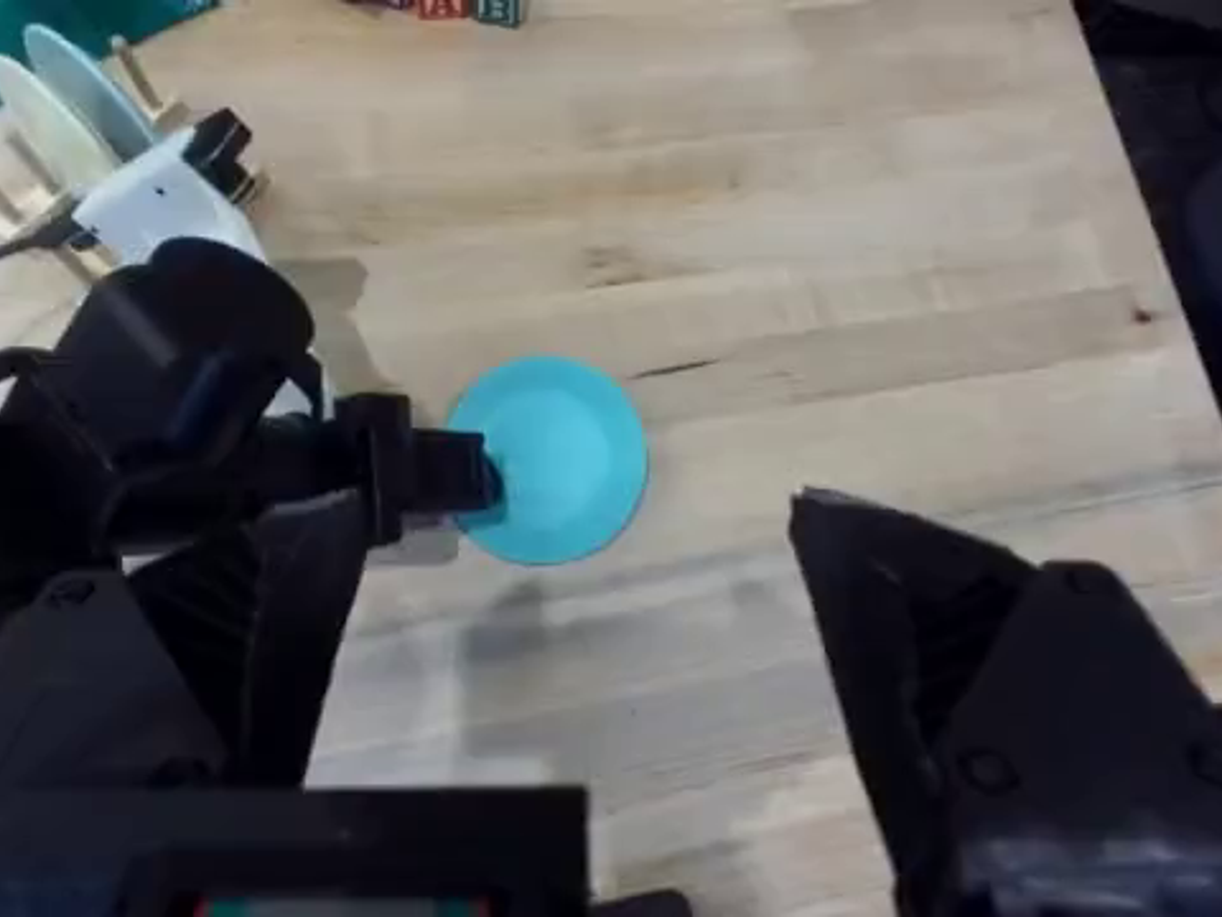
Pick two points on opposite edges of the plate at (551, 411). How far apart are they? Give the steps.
Actual span ≈ 11.9 cm
Opposite edges: (539, 356), (561, 561)
Apparent span = √((561 - 539)² + (561 - 356)²) = 206 px
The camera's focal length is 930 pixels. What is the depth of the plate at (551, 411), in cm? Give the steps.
Distance from the camera = focal length · actual span / apparent span = 930 · 11.9 / 206 = 53.7 cm
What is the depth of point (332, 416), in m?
0.41
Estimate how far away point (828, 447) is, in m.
0.55
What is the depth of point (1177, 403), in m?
0.58
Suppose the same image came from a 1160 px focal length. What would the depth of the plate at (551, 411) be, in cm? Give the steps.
Distance from the camera = focal length · actual span / apparent span = 1160 · 11.9 / 206 = 67.0 cm
